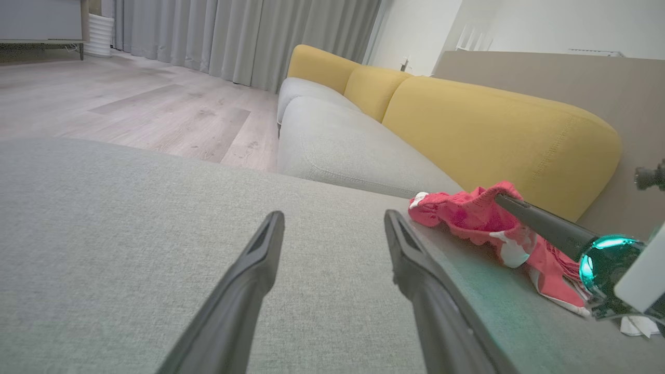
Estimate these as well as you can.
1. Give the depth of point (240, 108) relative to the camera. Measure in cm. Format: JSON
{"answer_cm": 213.2}
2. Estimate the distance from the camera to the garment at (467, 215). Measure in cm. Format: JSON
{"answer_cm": 35.0}
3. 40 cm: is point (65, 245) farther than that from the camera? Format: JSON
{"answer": false}
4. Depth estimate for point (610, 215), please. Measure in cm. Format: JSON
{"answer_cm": 71.8}
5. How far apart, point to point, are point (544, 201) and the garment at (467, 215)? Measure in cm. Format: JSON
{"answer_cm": 53.8}
